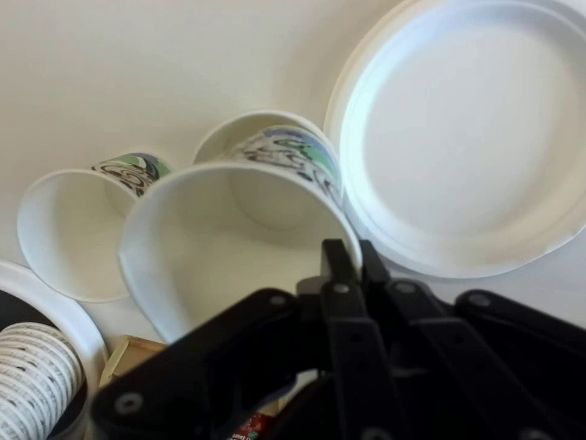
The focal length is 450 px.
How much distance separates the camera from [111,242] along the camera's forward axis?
13.61 inches

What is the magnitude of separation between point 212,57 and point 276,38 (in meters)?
0.049

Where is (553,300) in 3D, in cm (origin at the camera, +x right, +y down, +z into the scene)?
(22.8, 7.1, 40.9)

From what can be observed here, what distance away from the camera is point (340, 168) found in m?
0.346

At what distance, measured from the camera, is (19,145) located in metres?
0.356

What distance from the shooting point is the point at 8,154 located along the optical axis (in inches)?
14.12

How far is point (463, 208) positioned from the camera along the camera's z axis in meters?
0.376

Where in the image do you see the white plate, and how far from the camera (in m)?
(474, 134), 0.354 m

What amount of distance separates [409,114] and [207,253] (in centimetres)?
21.3

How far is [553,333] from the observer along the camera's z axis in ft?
0.360

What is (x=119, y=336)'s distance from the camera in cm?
42.3

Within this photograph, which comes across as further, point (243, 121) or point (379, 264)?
point (243, 121)

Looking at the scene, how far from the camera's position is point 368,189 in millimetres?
365

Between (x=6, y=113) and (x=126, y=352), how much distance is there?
0.231m

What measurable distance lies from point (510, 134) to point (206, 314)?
28.1 centimetres

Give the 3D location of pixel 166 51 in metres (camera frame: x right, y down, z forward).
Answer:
(-0.095, -0.127, 0.332)

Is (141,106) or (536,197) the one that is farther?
(536,197)
